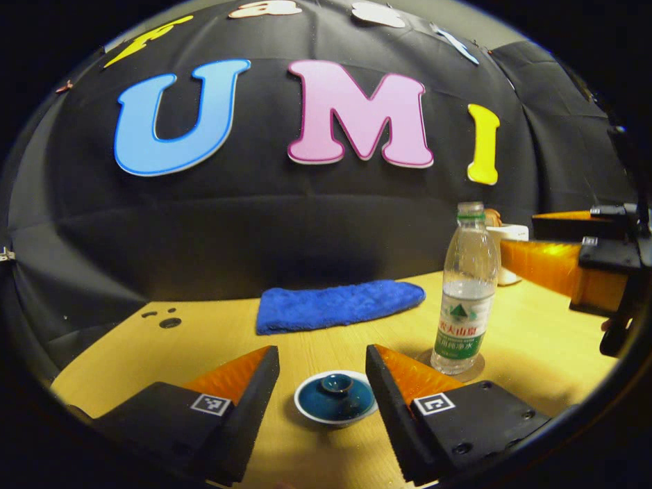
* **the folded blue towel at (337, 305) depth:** 42.5 cm
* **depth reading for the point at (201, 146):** 32.0 cm
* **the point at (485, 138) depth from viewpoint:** 45.9 cm
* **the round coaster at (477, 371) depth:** 17.6 cm
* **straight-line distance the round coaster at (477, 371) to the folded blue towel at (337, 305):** 29.9 cm
